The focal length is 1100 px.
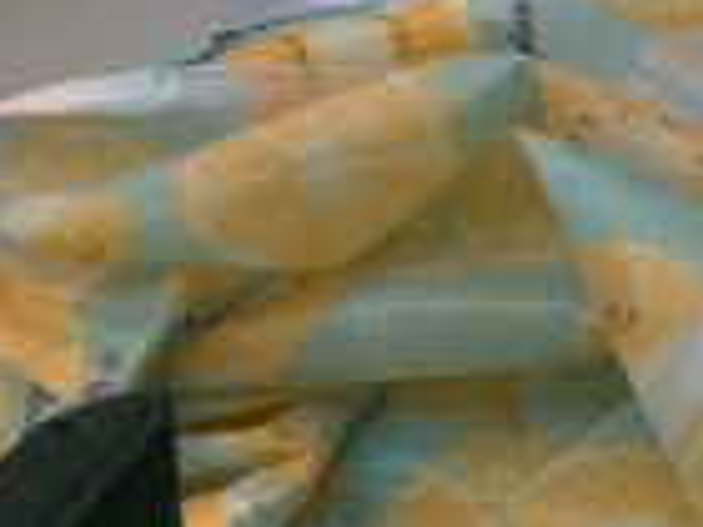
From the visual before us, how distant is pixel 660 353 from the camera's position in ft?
0.43

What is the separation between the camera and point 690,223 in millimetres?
144

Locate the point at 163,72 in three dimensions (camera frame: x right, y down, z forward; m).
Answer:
(-0.032, -0.033, 0.203)

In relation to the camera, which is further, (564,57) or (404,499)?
(404,499)

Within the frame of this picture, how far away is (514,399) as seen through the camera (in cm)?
21.4

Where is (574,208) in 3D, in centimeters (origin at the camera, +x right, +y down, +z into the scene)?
(3.2, -0.8, 15.4)

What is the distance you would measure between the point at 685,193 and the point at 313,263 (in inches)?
2.70

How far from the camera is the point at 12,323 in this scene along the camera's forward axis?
20.7 centimetres

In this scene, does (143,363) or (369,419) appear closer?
(143,363)

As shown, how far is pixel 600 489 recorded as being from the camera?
0.498 feet

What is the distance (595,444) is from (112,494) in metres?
0.10

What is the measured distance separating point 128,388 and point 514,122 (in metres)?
0.08

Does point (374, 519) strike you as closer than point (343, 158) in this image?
No

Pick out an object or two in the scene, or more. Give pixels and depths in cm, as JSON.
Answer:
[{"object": "cloth", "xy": [479, 233], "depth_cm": 19.0}]

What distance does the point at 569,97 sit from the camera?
0.17 m

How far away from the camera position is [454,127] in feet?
0.58

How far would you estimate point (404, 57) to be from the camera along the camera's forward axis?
189 millimetres

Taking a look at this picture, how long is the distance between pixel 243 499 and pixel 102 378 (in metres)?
0.03
